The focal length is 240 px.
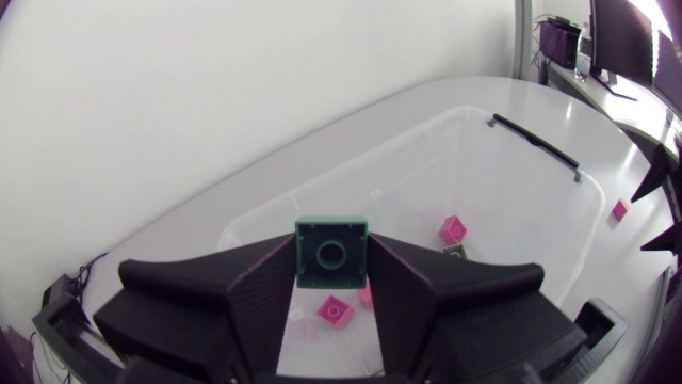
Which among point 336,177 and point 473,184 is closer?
point 336,177

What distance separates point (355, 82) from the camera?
601 mm

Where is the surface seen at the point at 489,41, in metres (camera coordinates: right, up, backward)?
(0.727, 0.609, -0.807)

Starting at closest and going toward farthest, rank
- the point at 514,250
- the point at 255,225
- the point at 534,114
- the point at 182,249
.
the point at 255,225, the point at 514,250, the point at 182,249, the point at 534,114

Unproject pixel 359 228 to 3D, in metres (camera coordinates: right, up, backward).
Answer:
(0.012, -0.023, -0.100)

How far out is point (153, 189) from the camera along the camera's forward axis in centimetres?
45.6

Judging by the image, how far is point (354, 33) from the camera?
20.49 inches

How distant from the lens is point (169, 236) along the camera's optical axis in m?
0.430

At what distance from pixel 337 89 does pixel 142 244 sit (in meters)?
0.621

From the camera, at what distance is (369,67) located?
59.6 cm

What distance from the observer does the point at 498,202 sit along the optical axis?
27.9 centimetres

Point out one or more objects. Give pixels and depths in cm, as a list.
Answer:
- green duplo brick [331, 251]: 10.0 cm

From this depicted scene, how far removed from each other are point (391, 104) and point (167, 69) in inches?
21.72

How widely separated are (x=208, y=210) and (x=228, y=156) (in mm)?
135

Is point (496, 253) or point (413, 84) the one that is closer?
point (496, 253)

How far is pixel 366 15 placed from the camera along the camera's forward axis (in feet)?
1.661

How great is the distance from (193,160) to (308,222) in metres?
0.490

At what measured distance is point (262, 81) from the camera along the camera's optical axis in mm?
479
